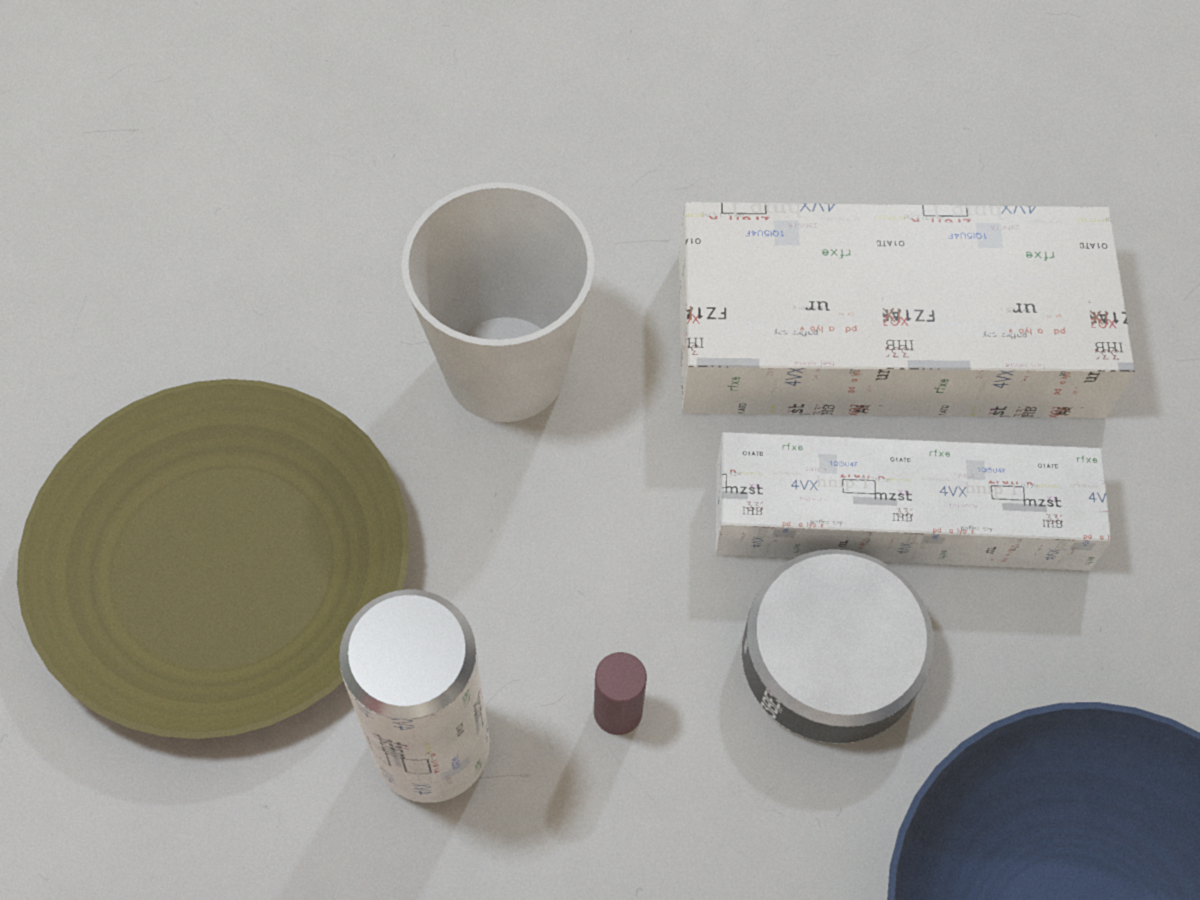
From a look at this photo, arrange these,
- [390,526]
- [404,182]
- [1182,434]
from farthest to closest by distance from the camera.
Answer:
[404,182] → [1182,434] → [390,526]

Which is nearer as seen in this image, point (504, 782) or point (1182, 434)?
point (504, 782)

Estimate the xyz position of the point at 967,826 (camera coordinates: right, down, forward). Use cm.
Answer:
(16.2, 16.6, 74.7)

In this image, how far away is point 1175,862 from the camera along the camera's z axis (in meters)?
0.749

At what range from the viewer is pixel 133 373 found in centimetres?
86.0

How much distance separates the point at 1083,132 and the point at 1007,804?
389 millimetres

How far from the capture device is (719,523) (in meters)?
0.802

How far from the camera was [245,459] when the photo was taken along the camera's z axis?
2.732ft

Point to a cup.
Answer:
[500, 292]

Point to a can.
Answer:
[837,646]

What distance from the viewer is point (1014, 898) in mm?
746

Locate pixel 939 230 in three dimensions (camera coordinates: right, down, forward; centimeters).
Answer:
(16.9, -10.9, 84.6)

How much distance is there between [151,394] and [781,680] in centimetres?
33.4

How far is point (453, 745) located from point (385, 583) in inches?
4.61

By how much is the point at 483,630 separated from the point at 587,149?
28.2 cm

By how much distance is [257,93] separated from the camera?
0.939 m

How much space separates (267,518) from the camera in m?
0.821

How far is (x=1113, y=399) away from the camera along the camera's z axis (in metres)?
0.839

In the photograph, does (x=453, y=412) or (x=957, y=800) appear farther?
(x=453, y=412)
